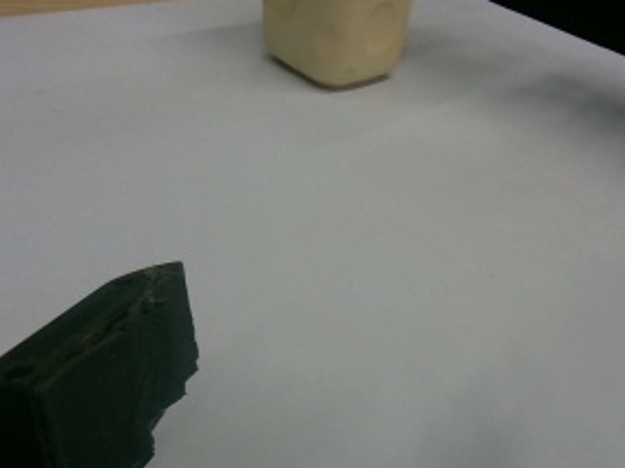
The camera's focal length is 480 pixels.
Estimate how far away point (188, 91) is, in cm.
29.6
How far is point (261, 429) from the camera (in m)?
0.150
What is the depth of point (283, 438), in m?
0.149
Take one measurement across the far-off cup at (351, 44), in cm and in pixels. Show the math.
True size: about 9.7 cm
Edge pixels: (266, 44), (403, 44)
Size in the image = 403 - 266 = 137 px
